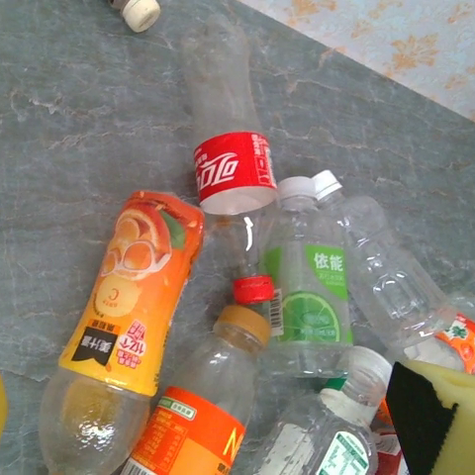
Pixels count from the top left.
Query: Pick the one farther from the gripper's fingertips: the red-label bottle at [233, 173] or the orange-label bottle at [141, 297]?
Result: red-label bottle
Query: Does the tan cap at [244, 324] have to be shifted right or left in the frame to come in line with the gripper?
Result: left
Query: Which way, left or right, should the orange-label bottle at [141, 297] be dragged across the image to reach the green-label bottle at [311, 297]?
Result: right
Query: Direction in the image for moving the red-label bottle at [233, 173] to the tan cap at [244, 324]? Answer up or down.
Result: down
